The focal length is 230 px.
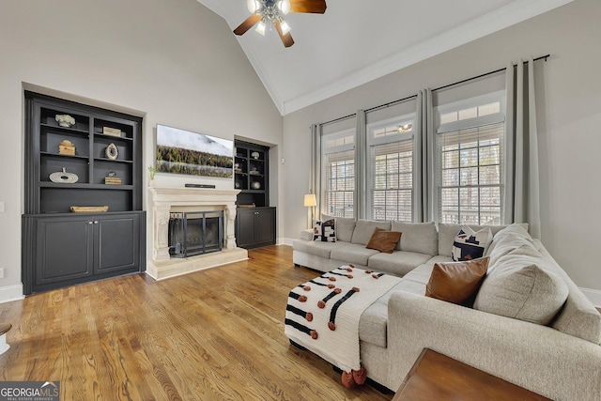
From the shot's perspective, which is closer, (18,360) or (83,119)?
(18,360)

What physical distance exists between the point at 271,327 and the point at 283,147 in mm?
4948

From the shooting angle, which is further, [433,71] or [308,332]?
[433,71]

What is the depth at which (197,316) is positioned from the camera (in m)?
2.52

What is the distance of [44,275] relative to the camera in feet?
10.4

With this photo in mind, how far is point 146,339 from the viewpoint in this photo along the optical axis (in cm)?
210

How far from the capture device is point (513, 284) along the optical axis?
1.14m

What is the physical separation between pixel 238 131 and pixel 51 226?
3.54m

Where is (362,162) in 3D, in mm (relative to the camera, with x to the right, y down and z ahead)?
(1262, -771, 4785)

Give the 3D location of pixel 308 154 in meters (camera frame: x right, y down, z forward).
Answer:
(0.20, -1.14, 5.80)

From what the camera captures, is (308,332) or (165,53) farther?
(165,53)

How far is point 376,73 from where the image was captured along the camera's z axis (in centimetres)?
459

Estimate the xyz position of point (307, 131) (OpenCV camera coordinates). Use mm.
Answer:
(177, -1718, 5848)

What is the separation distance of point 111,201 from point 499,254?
536cm

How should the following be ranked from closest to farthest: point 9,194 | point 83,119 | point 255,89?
point 9,194 < point 83,119 < point 255,89

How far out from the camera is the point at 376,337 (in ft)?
5.00

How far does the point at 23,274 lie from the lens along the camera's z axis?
3029mm

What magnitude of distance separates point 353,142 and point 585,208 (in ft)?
11.5

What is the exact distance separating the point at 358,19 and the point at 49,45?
4.65 metres

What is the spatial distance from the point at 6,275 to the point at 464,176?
6456 mm

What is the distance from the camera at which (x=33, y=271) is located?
10.2 feet

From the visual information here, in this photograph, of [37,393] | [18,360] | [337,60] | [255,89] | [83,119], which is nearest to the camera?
[37,393]

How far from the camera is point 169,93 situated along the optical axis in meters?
4.33
